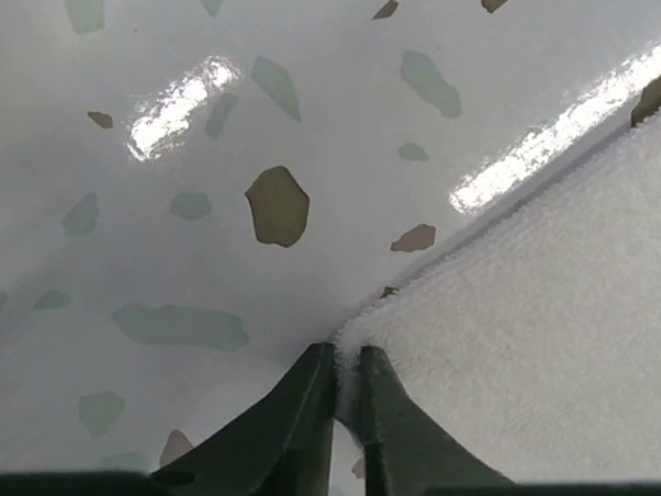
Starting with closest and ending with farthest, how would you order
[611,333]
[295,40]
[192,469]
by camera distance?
[192,469] → [295,40] → [611,333]

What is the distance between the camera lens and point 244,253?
0.141 m

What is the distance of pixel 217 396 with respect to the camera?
0.155 meters

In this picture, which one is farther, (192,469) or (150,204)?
(150,204)

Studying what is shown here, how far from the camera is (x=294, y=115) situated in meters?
0.130

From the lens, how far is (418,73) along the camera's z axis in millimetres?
127

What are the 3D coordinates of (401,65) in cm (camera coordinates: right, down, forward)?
(1.5, -3.9, 12.7)

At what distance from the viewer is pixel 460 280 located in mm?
145

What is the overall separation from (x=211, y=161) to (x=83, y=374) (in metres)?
0.065

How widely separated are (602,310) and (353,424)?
90 mm

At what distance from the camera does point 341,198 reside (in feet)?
0.450

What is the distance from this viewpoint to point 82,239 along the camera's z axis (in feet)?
0.456

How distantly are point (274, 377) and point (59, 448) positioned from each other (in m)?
0.060

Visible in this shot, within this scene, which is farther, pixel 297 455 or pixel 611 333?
pixel 611 333

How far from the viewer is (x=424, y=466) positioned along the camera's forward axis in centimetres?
7.4

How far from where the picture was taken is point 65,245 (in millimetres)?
140

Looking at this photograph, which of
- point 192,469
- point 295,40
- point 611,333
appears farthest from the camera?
point 611,333

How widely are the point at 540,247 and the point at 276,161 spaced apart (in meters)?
0.068

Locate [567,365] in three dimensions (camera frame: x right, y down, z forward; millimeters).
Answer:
(65, 32, 155)

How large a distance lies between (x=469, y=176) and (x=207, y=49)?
0.064m

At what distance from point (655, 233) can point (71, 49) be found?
141 mm

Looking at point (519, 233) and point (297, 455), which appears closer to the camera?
point (297, 455)

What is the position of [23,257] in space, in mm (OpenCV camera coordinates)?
(-70, 2, 140)
